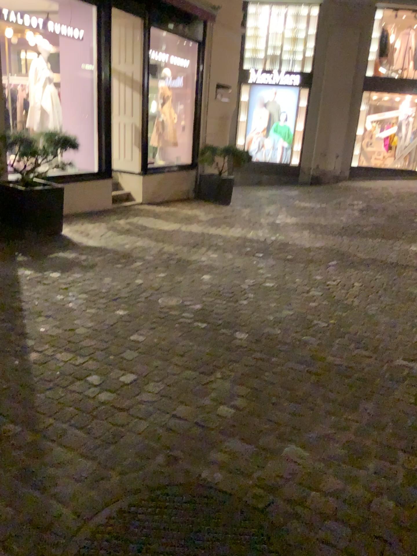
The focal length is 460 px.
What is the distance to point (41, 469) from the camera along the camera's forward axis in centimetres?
177

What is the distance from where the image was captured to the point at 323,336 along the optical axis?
10.1 ft

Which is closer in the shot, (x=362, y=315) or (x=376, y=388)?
(x=376, y=388)

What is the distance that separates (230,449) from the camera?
191 cm

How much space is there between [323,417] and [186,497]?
0.82 m

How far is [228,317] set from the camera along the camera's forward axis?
3.39 meters

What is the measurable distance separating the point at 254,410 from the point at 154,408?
480 millimetres

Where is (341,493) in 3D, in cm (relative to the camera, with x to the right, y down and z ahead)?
(49, 81, 168)

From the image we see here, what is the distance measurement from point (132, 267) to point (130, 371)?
2247 millimetres

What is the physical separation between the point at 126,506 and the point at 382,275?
3.69 meters

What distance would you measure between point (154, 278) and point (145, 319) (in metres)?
1.08

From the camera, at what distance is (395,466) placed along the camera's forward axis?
1841 millimetres

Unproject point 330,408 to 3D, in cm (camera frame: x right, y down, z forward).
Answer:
(60, 67, 225)

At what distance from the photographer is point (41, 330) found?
3.05m

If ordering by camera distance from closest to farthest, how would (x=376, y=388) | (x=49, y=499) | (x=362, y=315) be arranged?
(x=49, y=499) < (x=376, y=388) < (x=362, y=315)

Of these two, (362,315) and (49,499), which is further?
(362,315)

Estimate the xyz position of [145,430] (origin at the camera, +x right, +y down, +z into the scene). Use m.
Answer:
(-0.27, 0.70, 2.02)

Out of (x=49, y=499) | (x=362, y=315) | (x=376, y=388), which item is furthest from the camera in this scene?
(x=362, y=315)

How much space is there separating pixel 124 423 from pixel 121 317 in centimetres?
132

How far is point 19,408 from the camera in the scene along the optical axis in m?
2.16

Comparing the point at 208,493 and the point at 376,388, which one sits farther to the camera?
the point at 376,388

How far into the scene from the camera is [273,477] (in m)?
1.75

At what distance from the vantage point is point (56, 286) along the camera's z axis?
3.95 m
